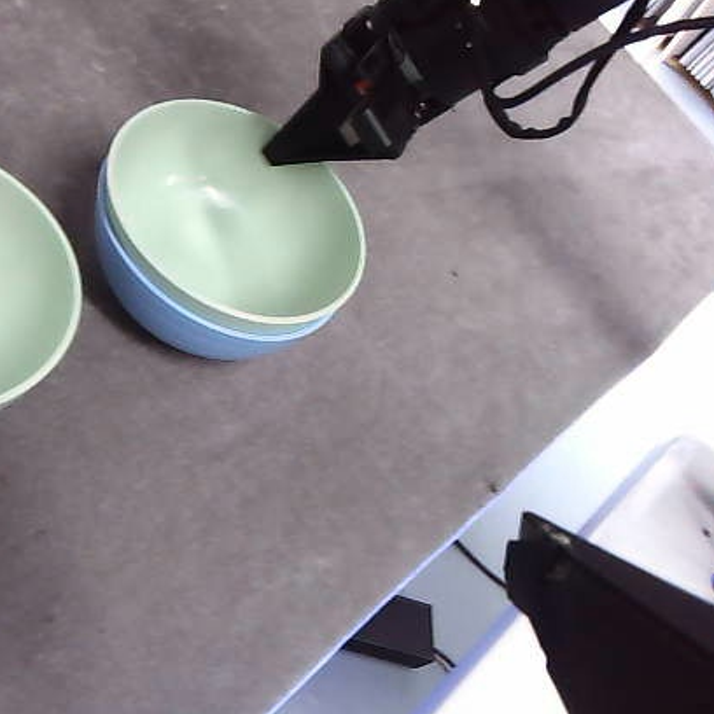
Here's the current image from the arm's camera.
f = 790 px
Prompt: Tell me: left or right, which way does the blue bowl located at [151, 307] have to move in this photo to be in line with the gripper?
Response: Right.

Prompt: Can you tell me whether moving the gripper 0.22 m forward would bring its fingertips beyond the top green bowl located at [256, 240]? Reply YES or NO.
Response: NO.

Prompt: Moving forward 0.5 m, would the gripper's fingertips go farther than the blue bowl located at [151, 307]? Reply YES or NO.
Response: YES.

